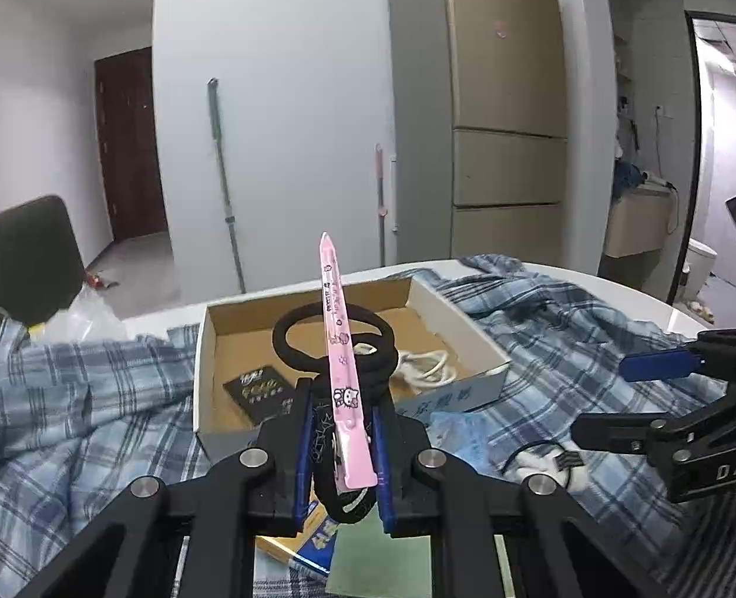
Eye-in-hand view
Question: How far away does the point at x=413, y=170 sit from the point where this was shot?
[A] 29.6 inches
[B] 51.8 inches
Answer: B

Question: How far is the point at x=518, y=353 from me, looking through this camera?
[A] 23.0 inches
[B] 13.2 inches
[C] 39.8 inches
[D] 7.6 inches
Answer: B

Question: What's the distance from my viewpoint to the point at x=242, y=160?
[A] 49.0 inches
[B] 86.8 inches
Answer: A

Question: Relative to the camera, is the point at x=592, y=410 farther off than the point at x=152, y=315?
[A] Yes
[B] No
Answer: B

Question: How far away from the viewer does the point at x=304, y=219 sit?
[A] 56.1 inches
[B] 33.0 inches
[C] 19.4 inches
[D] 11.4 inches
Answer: A

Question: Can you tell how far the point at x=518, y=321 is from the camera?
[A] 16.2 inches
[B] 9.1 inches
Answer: A

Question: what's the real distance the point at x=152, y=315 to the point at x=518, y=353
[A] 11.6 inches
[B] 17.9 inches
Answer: B

